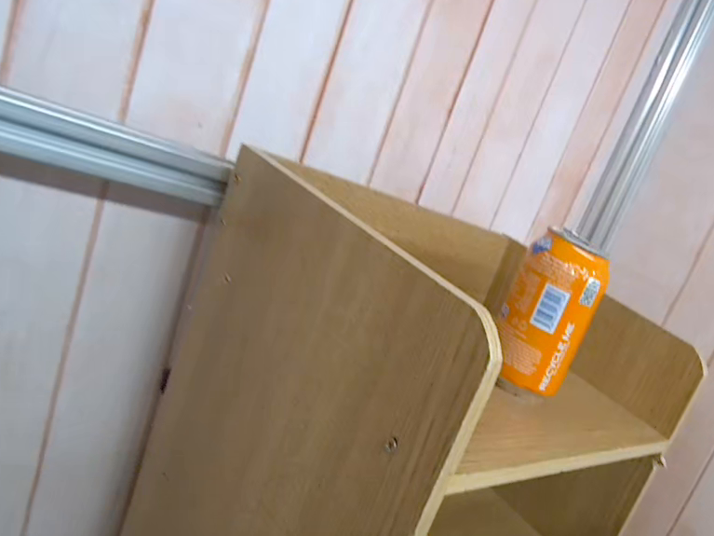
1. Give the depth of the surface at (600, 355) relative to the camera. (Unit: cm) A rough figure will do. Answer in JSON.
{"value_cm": 56}
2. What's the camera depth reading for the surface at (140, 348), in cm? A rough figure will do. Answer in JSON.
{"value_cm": 56}
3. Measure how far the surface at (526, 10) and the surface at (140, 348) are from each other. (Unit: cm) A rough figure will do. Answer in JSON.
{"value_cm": 47}
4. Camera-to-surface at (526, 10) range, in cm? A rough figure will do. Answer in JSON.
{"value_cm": 64}
